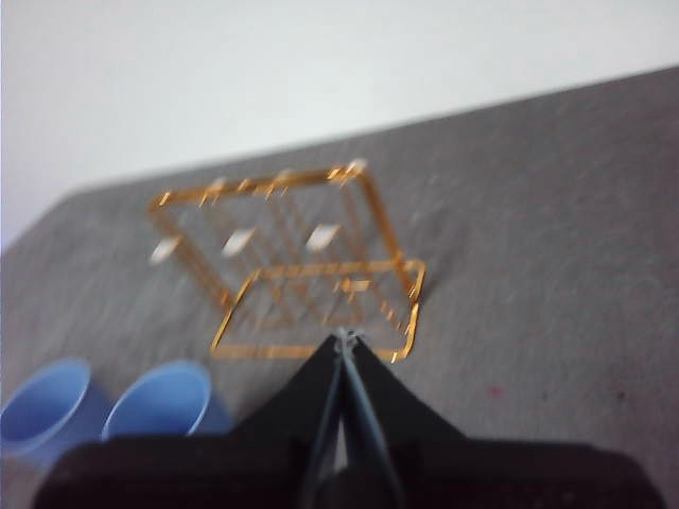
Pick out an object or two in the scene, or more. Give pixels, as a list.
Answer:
- rack (308, 351)

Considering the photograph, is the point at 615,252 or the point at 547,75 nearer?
the point at 615,252

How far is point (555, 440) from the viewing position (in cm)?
34.5

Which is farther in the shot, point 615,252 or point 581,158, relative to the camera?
point 581,158

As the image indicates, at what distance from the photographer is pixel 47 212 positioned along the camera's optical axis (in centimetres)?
99.5

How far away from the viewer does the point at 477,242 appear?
522 millimetres

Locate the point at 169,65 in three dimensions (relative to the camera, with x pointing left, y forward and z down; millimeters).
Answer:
(295, 794, -310)

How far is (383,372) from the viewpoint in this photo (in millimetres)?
105

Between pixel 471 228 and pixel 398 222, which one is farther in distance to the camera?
pixel 398 222

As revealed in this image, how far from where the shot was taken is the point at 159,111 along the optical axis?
2.830ft

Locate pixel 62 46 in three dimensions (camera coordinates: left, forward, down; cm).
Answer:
(47.6, 79.7, -34.4)

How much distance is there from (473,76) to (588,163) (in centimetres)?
25.4

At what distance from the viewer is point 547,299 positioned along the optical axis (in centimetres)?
43.7

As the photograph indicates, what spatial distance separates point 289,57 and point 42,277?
53.3 cm

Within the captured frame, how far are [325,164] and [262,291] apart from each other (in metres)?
0.277

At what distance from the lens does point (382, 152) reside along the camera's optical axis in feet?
2.435

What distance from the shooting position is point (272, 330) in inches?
20.62

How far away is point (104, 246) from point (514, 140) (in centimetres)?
66.0
